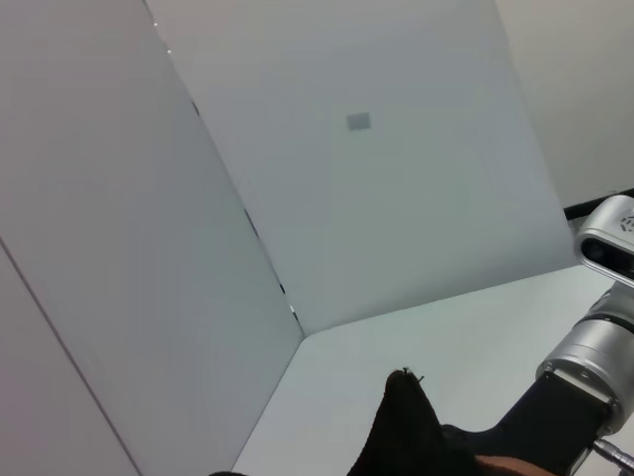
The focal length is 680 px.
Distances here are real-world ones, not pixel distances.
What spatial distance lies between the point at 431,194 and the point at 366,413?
1.023ft

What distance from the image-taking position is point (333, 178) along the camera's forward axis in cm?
92.0

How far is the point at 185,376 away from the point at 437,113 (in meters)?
0.445

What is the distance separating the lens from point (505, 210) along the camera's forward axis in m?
0.886

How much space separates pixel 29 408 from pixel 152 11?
1.813 ft

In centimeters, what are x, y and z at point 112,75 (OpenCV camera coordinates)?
(-22.7, -18.2, 76.7)

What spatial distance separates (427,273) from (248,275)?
0.247m

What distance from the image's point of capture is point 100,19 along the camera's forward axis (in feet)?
2.555

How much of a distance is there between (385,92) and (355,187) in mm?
132

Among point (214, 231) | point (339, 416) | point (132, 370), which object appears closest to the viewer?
point (132, 370)

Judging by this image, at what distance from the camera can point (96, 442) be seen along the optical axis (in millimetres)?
585

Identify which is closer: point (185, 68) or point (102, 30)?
point (102, 30)

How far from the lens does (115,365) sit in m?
0.632

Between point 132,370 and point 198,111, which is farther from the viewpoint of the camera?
point 198,111

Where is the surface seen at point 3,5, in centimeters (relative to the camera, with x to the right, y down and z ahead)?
(-28.9, -21.6, 63.9)

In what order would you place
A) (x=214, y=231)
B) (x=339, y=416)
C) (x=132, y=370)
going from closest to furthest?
(x=132, y=370), (x=339, y=416), (x=214, y=231)

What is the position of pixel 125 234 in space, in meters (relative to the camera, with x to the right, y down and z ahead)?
(-0.197, -0.004, 0.702)

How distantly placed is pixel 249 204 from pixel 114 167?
0.269m

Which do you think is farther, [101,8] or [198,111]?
[198,111]

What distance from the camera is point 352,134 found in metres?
0.893

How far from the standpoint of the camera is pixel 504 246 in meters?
0.902

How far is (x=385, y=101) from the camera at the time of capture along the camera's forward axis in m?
0.869

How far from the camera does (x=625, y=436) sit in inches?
21.65
